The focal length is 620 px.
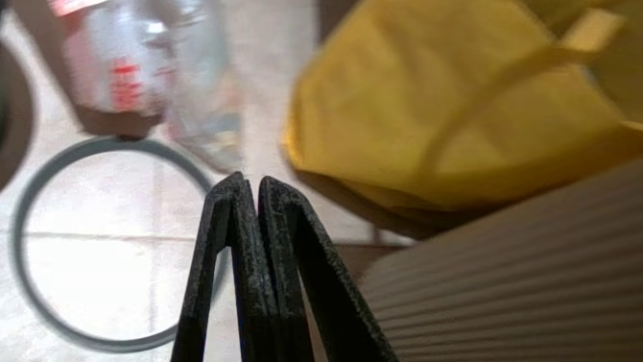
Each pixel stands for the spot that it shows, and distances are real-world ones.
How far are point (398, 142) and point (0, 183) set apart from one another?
0.449 metres

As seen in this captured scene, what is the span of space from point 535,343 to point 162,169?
0.465 metres

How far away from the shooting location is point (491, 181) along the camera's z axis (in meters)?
0.630

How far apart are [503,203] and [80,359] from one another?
49.0 cm

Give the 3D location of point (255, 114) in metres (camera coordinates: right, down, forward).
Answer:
(-0.089, -0.085, 0.796)

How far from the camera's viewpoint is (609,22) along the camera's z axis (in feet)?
1.739

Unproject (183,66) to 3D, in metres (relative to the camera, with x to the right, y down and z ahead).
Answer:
(-0.152, -0.125, 0.661)

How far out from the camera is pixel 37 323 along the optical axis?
62.8 cm

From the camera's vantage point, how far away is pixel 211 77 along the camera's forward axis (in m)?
0.681

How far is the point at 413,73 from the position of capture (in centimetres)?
60.3

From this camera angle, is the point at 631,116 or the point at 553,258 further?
the point at 631,116

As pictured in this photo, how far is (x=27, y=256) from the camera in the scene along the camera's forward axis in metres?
0.646

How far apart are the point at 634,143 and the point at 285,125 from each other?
1.335ft

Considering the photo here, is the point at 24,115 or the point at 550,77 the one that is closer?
the point at 550,77

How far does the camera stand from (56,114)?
0.704m

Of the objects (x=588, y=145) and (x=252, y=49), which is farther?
(x=252, y=49)

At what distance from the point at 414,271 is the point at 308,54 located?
38.0cm

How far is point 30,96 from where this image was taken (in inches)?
27.51

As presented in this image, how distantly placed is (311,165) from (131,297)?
0.262 m

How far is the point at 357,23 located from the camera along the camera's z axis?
64.2 centimetres

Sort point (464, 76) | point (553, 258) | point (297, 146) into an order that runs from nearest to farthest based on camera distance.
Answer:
point (553, 258), point (464, 76), point (297, 146)

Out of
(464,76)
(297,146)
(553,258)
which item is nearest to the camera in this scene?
(553,258)

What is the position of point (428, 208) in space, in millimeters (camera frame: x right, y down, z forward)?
(120, 34, 749)
